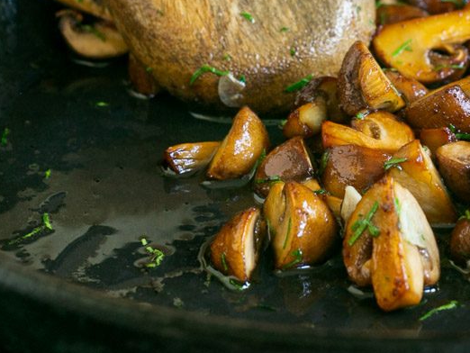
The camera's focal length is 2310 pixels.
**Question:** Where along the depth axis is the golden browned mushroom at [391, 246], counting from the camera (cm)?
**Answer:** 56.4 cm.

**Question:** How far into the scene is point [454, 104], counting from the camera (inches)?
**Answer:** About 24.0 in from the camera.

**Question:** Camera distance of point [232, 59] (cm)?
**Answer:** I'd estimate 63.7 cm.

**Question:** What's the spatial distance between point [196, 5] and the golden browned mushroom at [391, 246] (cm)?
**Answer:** I'd say 10.6 cm.

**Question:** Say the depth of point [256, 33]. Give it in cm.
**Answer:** Point [256, 33] sits about 63.9 cm away.

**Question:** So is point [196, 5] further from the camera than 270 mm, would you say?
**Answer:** yes

